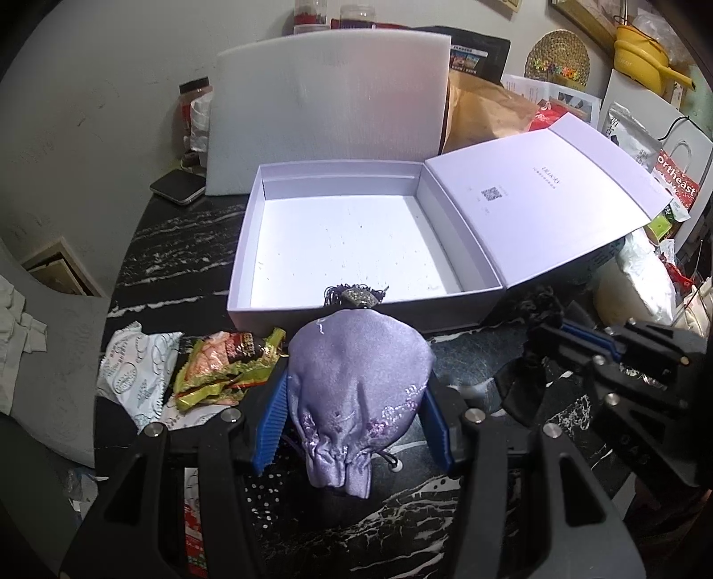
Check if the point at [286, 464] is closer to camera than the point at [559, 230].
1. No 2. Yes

2

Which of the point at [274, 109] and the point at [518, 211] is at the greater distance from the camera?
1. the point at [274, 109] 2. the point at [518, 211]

1

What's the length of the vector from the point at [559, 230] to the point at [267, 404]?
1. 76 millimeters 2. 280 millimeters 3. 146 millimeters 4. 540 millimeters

2

